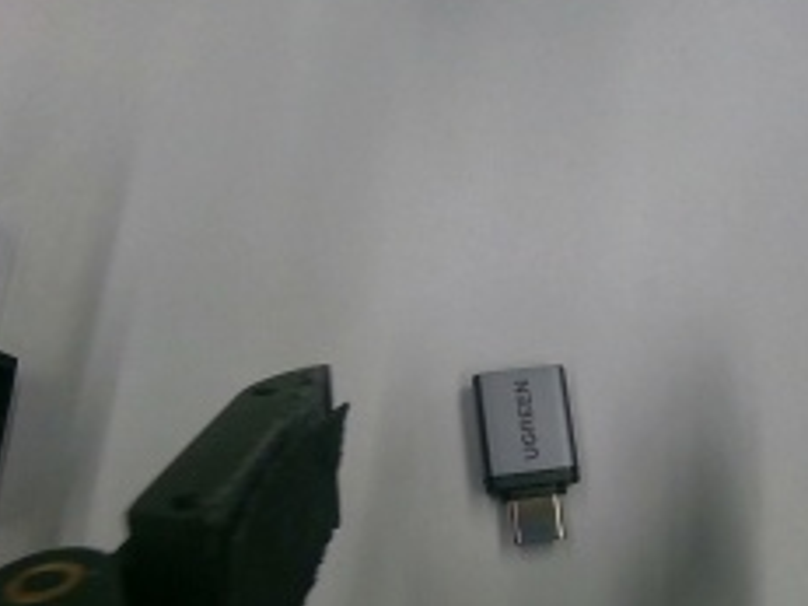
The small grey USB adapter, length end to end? The actual length of the small grey USB adapter is close to 0.027 meters.
